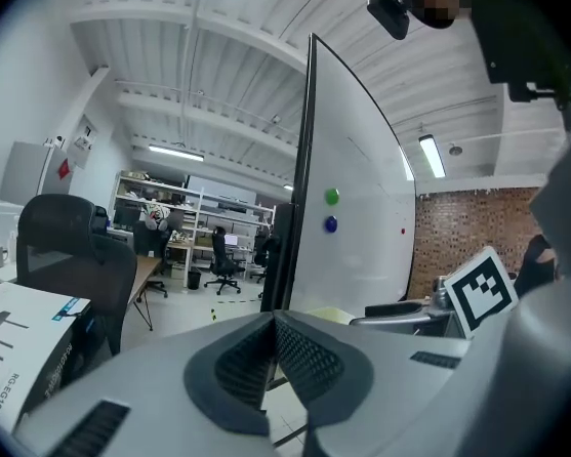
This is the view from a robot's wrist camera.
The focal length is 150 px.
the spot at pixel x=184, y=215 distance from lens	320.8 cm
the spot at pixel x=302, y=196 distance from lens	24.3 cm
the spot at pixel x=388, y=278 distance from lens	57.1 cm
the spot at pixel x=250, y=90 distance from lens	171.8 cm
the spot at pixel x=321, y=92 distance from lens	28.5 cm
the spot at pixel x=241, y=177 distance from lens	431.6 cm
